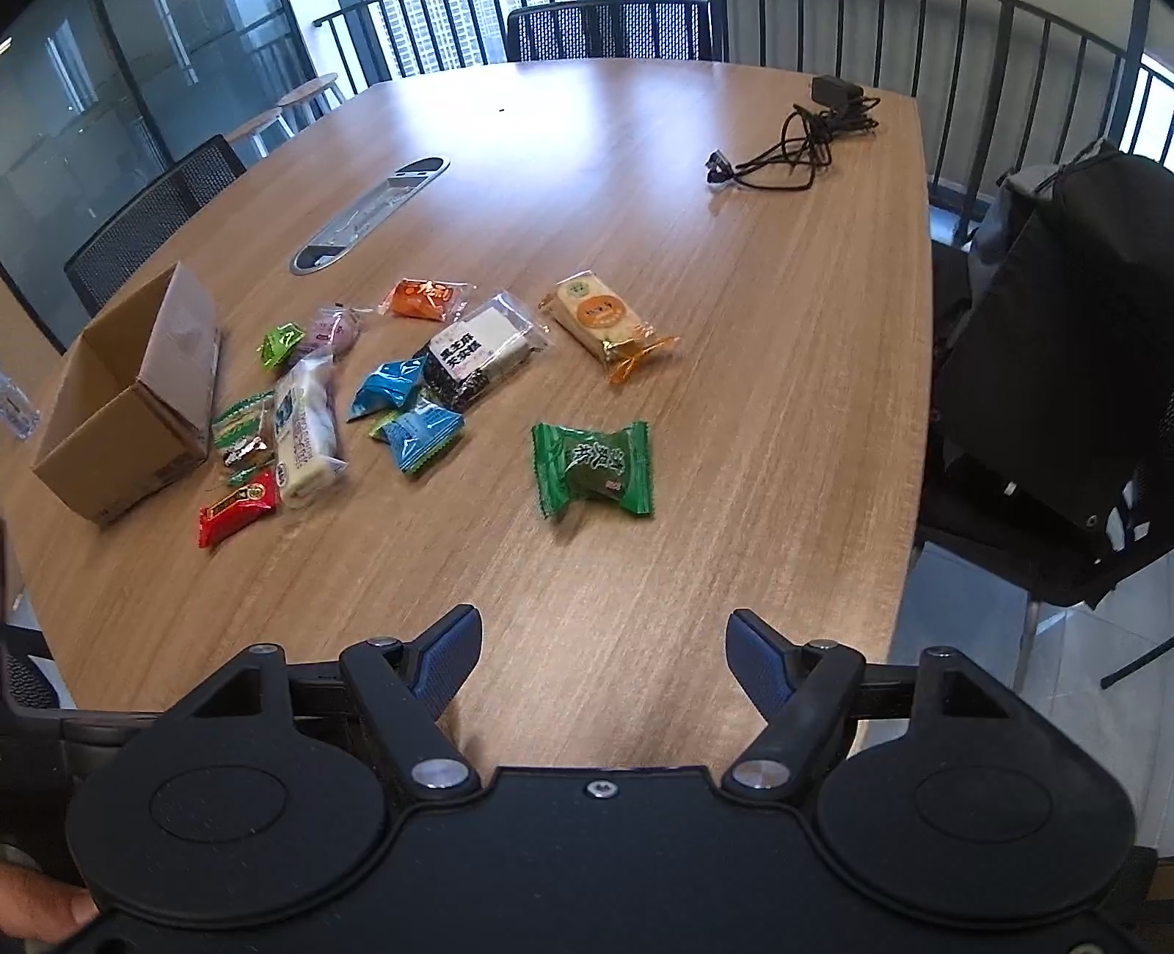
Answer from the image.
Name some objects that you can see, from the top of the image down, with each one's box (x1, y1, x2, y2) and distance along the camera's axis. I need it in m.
1. black mesh chair: [506, 0, 714, 62], 1.074 m
2. black power adapter: [707, 76, 879, 192], 0.507 m
3. yellow snack packet: [539, 271, 679, 384], 0.350 m
4. orange candy packet: [378, 279, 476, 322], 0.399 m
5. purple candy packet: [286, 304, 361, 368], 0.395 m
6. green snack packet: [258, 323, 305, 370], 0.400 m
7. blue candy packet: [347, 358, 423, 421], 0.345 m
8. green snack packet: [211, 390, 273, 449], 0.357 m
9. blue candy packet: [382, 396, 464, 474], 0.317 m
10. green snack packet: [532, 420, 653, 517], 0.278 m
11. red candy packet: [198, 468, 278, 548], 0.324 m

